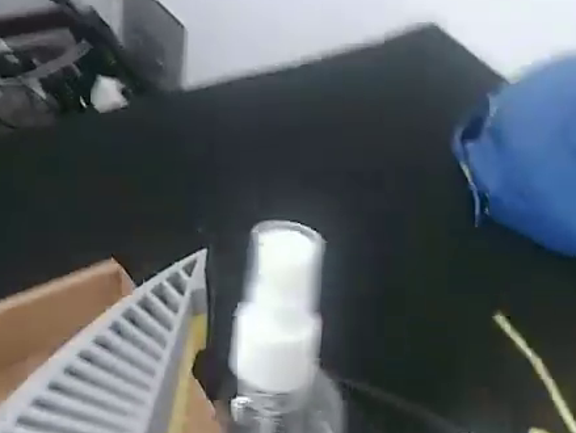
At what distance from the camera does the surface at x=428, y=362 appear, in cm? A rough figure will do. Close to 43 centimetres.
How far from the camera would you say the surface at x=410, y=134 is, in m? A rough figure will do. About 0.64 metres.
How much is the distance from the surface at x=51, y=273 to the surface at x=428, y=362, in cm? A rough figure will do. Estimated: 28 centimetres.
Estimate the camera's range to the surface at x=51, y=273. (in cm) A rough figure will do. Its depth is about 44 centimetres.
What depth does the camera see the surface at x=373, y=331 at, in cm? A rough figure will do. Depth: 44 centimetres.
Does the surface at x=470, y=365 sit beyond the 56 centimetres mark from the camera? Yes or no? no
